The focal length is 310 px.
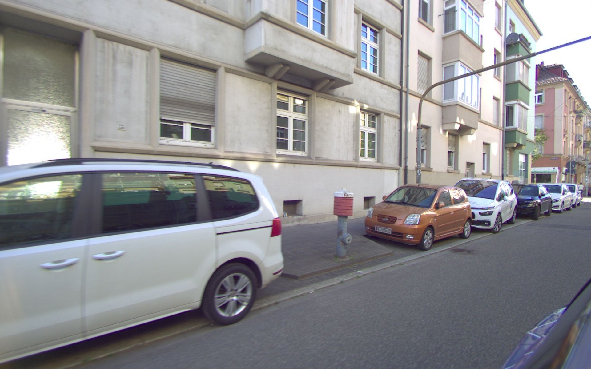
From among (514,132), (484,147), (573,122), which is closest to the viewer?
(484,147)

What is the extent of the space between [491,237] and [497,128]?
1630 cm

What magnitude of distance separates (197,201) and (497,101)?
2505 centimetres

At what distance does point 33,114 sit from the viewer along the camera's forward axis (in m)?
5.67

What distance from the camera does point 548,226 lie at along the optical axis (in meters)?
10.7

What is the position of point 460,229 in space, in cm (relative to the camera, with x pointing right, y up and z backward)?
(464, -129, -836)

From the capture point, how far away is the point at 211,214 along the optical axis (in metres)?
3.27

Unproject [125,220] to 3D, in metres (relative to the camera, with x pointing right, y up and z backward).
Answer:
(-1.46, -0.33, -2.69)

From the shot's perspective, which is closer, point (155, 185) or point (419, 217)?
point (155, 185)

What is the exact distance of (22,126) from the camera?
5.58 meters

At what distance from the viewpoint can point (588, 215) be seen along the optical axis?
14.5 meters

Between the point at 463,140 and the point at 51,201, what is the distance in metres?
19.2

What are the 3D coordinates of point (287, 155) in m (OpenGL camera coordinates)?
(-0.13, 0.73, -8.99)

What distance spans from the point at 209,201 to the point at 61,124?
15.2ft

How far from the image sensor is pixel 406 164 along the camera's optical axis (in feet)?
43.5

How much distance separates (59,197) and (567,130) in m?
53.1

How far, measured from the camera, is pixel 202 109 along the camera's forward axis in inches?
291

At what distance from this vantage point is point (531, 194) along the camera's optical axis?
45.3ft

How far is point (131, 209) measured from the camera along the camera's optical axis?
2.73 metres

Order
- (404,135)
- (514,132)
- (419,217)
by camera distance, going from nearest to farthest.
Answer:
(419,217) < (404,135) < (514,132)

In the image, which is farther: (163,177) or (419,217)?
(419,217)

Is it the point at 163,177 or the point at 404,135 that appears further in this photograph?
the point at 404,135

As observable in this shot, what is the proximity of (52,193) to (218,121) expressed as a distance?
529 centimetres
